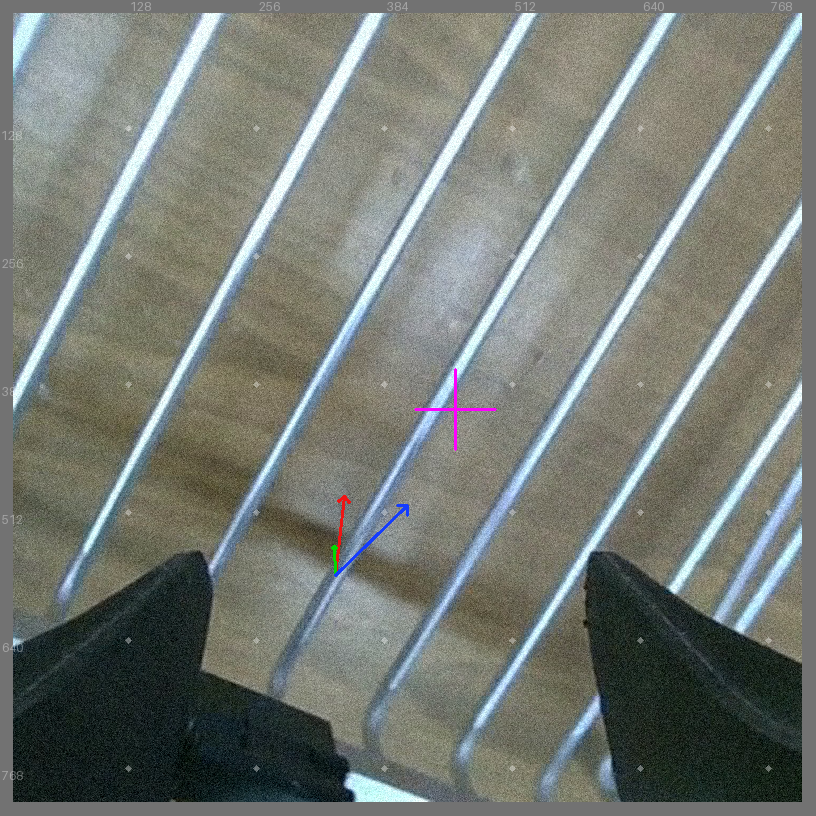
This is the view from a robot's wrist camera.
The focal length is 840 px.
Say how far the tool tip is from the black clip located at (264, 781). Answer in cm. roughly 4.1 centimetres
